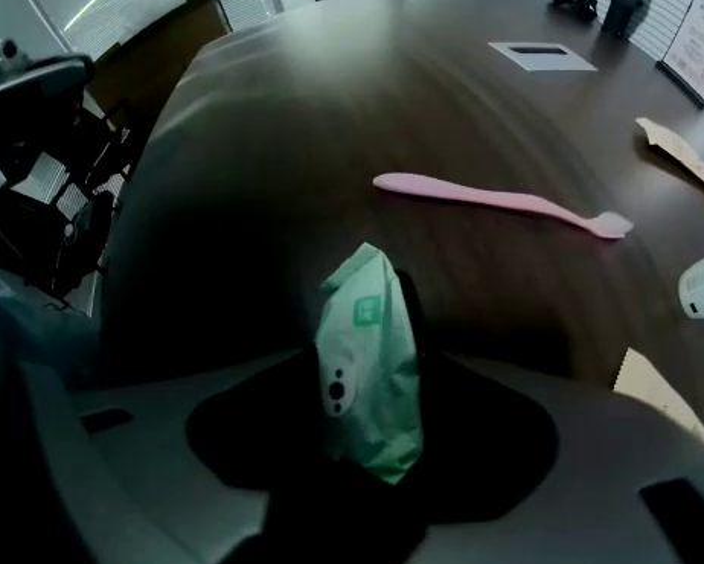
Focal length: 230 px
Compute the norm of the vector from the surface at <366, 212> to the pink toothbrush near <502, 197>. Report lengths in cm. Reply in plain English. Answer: As the crow flies, the surface at <366, 212> to the pink toothbrush near <502, 197> is 10.1 cm.
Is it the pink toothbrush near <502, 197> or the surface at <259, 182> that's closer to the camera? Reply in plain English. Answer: Out of the pink toothbrush near <502, 197> and the surface at <259, 182>, closest to the camera is the pink toothbrush near <502, 197>.
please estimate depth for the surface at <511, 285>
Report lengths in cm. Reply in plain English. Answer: From the lens, the surface at <511, 285> is about 12.5 cm away.
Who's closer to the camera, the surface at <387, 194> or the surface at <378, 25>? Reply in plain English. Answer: Of the surface at <387, 194> and the surface at <378, 25>, nearest the camera position is the surface at <387, 194>.
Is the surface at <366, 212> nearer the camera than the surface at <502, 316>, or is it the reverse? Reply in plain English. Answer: Between the surface at <502, 316> and the surface at <366, 212>, the nearer to the camera turns out to be the surface at <502, 316>.
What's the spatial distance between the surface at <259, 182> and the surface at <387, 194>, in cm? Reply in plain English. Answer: The surface at <259, 182> and the surface at <387, 194> sit about 12.2 cm from each other.
